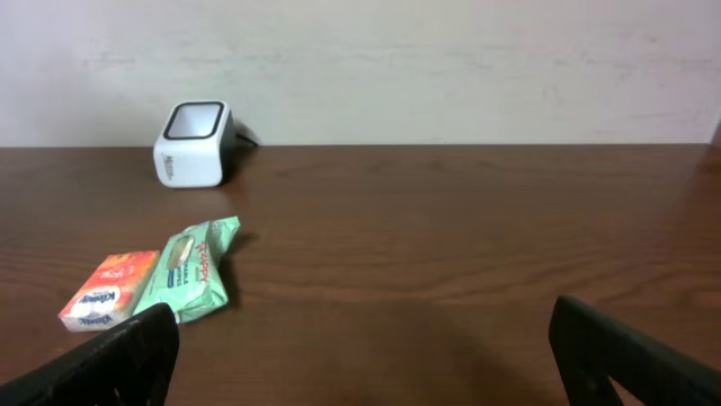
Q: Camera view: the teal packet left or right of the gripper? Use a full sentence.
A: To line up with the teal packet, the gripper must shift left.
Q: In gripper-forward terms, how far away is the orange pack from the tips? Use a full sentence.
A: The approach-axis offset between the TCP and the orange pack is 14.9 cm.
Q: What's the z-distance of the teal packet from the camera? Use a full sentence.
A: In this image, the depth of the teal packet is roughly 29.1 cm.
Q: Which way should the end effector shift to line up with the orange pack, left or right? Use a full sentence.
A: The lateral correction needed for the orange pack is to the left.
